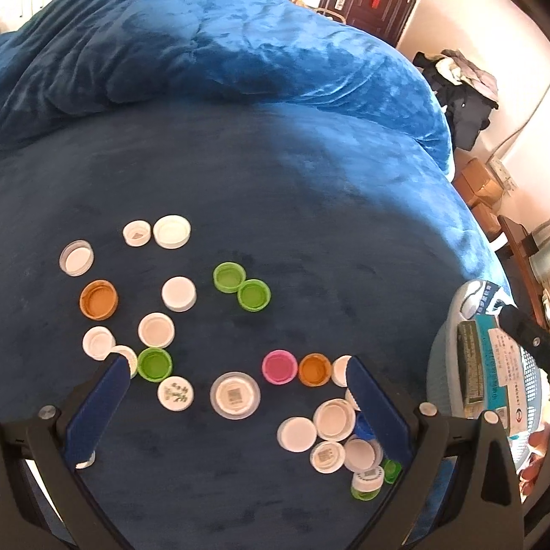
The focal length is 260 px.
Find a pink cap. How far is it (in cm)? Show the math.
Pixel: (279, 367)
Opposite edges: (261, 367), (298, 367)
Size in pixels = 298 - 261 = 37 px
True size ≈ 3.2 cm
Distance from the camera = focal length * true size / size in pixels = 260 * 3.2 / 37 = 22.5 cm
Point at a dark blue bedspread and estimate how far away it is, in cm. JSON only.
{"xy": [242, 178], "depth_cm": 33.6}
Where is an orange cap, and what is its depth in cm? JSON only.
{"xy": [99, 299], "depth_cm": 23.2}
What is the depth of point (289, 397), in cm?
21.2
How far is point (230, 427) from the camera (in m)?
0.194
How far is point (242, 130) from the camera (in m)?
0.394
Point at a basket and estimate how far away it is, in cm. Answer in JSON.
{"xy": [441, 368], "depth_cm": 19.0}
